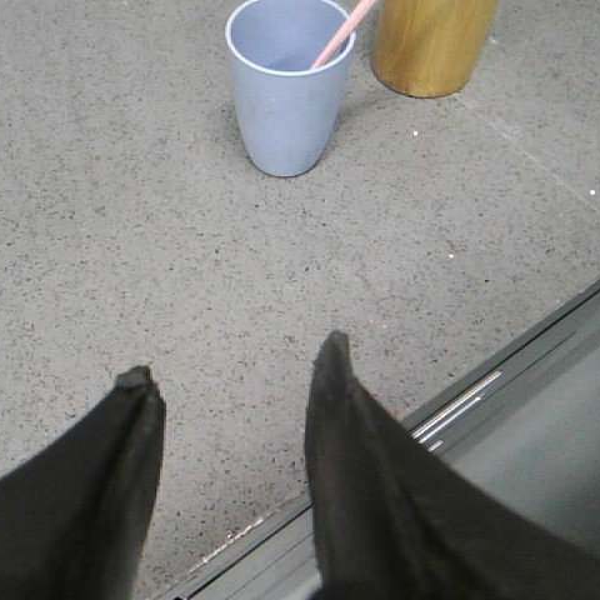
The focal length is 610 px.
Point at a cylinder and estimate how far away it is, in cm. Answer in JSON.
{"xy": [429, 40], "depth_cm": 44.5}
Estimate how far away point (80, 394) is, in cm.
36.4
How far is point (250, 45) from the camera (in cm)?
40.5
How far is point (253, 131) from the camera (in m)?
0.412
